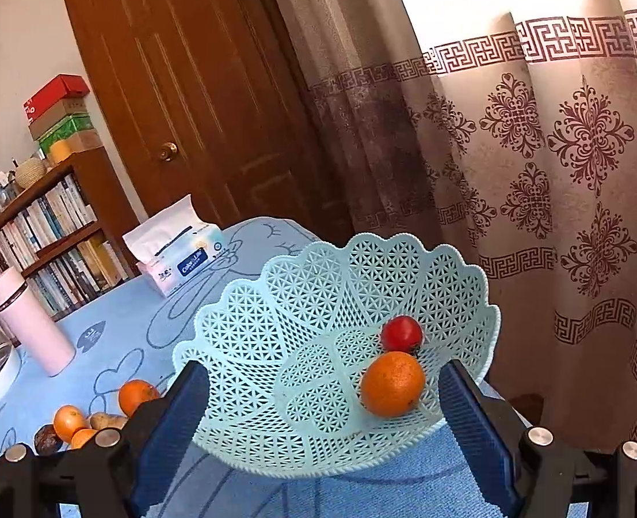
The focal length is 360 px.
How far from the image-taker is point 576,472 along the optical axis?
5.4 centimetres

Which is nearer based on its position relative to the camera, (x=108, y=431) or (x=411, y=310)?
(x=108, y=431)

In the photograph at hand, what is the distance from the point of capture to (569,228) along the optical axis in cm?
35.9

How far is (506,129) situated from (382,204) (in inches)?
19.16

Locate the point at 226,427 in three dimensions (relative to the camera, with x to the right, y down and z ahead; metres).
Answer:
(-0.057, 0.103, 0.194)

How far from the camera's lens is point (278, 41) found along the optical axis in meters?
1.132

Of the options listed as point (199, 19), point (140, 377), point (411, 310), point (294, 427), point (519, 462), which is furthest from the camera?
point (199, 19)

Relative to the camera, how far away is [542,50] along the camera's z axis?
0.273m

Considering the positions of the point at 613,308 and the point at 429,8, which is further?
the point at 429,8

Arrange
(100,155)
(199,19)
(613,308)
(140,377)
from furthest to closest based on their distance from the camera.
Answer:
(100,155) > (199,19) > (613,308) > (140,377)

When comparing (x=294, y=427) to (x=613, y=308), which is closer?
(x=294, y=427)

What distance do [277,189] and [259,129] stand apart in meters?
0.248

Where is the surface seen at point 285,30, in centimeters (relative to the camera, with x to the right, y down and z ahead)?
(-12.5, -85.0, 111.4)

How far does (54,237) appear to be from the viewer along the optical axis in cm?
113.1

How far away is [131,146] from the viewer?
1.211 m

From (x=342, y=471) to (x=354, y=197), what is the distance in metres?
0.974

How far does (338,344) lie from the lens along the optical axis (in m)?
0.272

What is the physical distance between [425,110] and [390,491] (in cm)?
83.4

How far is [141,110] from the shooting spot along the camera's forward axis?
116.1 cm

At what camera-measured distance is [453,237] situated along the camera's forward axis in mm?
924

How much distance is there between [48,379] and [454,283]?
0.534 metres

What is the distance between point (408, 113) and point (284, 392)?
820 millimetres

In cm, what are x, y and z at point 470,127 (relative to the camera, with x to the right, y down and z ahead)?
(25.1, -22.0, 52.2)
